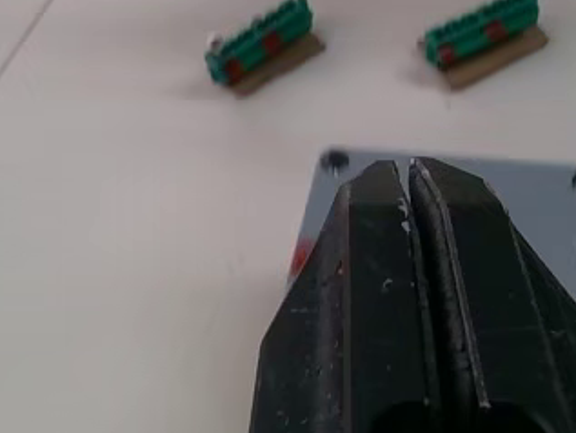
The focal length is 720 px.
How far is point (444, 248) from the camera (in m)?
0.071
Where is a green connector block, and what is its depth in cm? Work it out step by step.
Position in the image: (244, 51)
Edges: (209, 73), (310, 8)
Span in the image = √((310 - 209)² + (73 - 8)²) = 120 px
True span ≈ 4.9 cm
Distance from the camera = focal length · true span / span in the image = 720 · 4.9 / 120 = 29.4 cm
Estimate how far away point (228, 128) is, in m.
0.275
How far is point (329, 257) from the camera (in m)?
0.072
